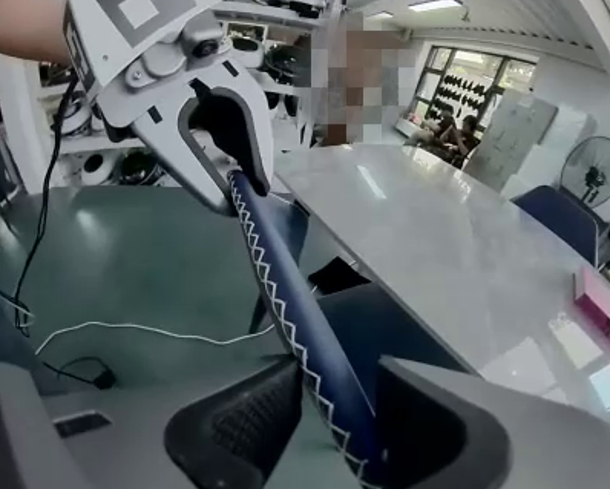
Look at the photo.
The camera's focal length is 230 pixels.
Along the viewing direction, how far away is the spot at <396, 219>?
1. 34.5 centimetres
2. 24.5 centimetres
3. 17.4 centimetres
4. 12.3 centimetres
1
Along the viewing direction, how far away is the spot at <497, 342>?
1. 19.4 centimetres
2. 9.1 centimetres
1
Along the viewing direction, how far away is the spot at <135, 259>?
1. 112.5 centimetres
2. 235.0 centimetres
1
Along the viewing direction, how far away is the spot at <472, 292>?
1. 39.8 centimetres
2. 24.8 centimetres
2
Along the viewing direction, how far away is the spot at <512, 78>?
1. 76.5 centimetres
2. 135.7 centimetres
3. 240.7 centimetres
3
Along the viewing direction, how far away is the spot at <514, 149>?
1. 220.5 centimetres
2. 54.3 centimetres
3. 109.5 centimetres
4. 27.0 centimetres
1
